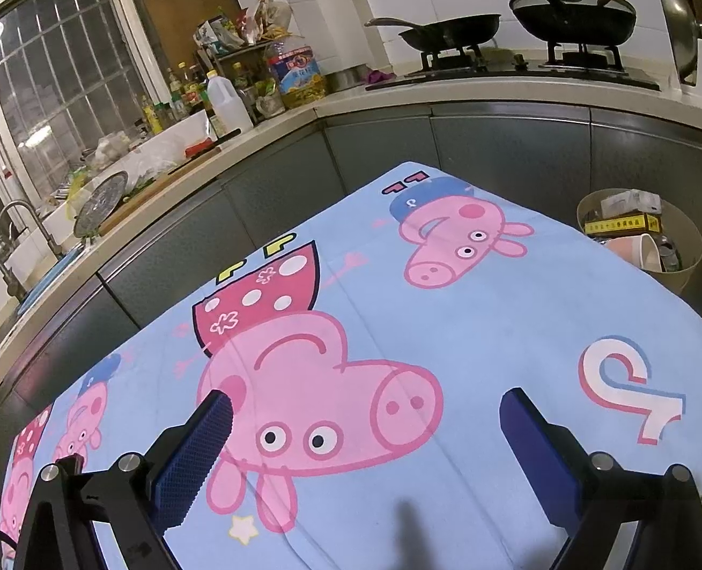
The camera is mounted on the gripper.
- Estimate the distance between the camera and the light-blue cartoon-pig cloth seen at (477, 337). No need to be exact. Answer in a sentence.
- I'd estimate 11 in.
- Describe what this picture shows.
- A gripper is held over a light-blue cloth printed with cartoon pigs, in a kitchen with grey cabinets, a cluttered counter and a stove.
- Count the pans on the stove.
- There are two pans on the stove.
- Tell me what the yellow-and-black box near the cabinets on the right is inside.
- The yellow-and-black box is inside the round bin.
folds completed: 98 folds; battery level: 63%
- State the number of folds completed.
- 98 folds
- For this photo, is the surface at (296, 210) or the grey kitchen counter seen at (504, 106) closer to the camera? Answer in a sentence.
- The grey kitchen counter seen at (504, 106) sits closer.
